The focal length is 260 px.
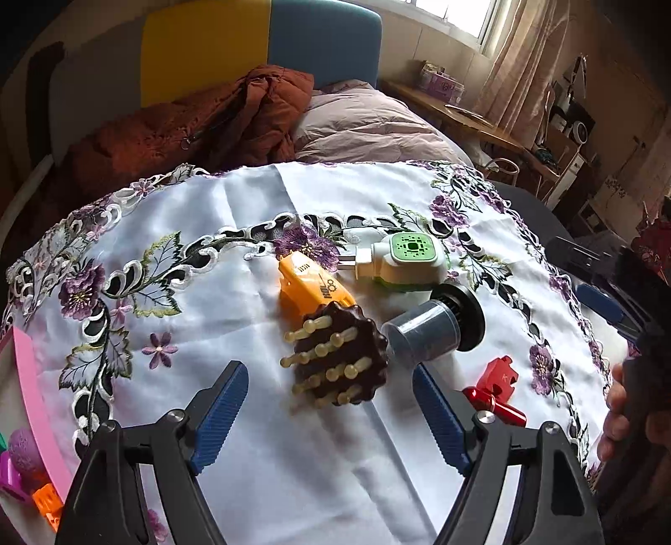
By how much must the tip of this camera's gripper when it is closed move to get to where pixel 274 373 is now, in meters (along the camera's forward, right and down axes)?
(0.033, -0.037, 0.019)

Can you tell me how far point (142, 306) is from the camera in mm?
165

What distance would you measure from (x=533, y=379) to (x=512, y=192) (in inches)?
17.85

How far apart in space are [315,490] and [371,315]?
0.450 ft

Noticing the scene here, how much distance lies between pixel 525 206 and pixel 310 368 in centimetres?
57.1

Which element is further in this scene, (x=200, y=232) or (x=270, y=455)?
(x=200, y=232)

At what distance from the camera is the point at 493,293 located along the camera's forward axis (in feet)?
0.82

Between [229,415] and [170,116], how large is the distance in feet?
2.13

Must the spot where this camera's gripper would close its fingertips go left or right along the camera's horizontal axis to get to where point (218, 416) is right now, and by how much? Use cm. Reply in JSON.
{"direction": "left", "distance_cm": 4.0}

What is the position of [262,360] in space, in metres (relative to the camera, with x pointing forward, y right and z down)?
(0.167, -0.046, 0.046)

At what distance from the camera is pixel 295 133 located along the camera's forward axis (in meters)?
0.45

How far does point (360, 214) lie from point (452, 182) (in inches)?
8.61

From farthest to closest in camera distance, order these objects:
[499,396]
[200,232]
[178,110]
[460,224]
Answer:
[178,110]
[460,224]
[200,232]
[499,396]

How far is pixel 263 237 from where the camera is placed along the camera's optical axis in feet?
0.75

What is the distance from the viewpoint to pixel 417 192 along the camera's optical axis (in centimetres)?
32.3

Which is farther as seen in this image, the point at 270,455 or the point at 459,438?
the point at 270,455

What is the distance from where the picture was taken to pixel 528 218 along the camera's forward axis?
390 mm

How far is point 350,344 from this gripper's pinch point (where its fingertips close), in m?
0.01

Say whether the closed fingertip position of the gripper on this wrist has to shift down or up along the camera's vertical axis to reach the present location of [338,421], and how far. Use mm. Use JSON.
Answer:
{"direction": "down", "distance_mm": 50}

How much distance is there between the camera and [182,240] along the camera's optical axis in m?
0.21

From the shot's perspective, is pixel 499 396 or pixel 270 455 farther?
pixel 499 396

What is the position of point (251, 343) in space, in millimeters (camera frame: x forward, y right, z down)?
(172, -54, 35)

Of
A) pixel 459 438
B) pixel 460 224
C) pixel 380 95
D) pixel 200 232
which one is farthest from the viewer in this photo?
pixel 380 95

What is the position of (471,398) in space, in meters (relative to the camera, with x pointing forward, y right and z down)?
(0.157, 0.103, 0.078)

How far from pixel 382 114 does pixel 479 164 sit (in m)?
0.61

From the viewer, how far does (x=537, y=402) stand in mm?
179

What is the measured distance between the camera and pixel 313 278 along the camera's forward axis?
0.18m
